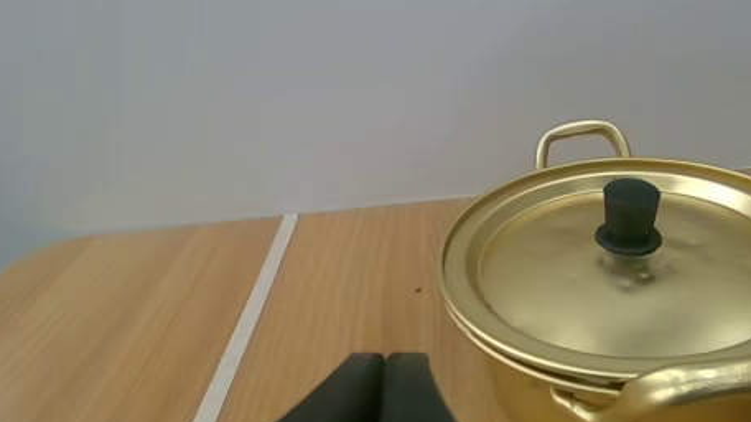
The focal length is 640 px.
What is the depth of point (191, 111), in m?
0.460
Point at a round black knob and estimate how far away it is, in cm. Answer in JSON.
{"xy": [633, 200], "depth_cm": 26.2}
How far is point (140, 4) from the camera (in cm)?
41.9
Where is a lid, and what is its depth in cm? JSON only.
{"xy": [621, 266], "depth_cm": 26.2}
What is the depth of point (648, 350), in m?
0.226
